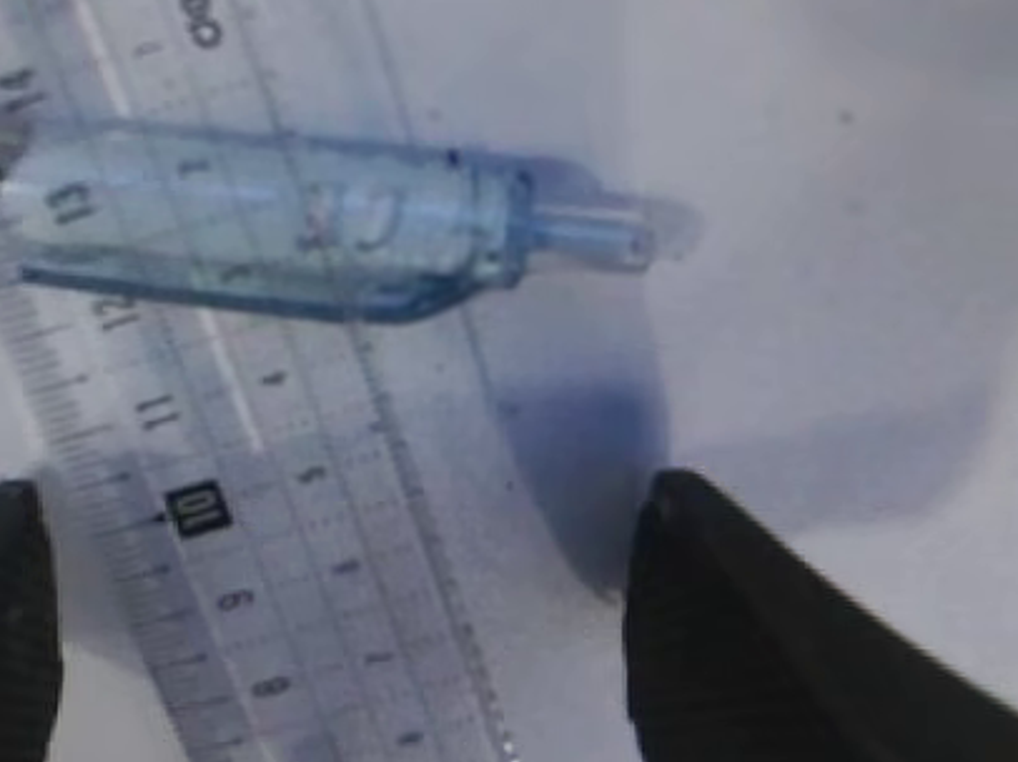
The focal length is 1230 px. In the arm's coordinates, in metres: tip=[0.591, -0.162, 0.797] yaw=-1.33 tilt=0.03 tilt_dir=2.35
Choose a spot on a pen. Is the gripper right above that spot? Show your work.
Pen: pixel (292, 216)
Where the gripper would land: (336, 510)
Offset right in the picture ≈ -0.003 m
Offset up in the picture ≈ 0.033 m
Picture right, in the arm's axes = (cos(yaw), sin(yaw)) = (cos(-1.33), sin(-1.33)) = (0.238, -0.971)
Picture up, in the arm's axes = (-sin(yaw), cos(yaw)) = (0.971, 0.238)
Move = offset right × picture right + offset up × picture up = -0.003 × (0.238, -0.971) + 0.033 × (0.971, 0.238) = (0.031, 0.011) m
Target = tip + move = (0.591, -0.162) + (0.031, 0.011) = (0.622, -0.151) m
Distance to move = √(0.031² + 0.011²) = 0.033 m
Lined up (within 0.02 m)? 0.033 ≥ 0.02, so no
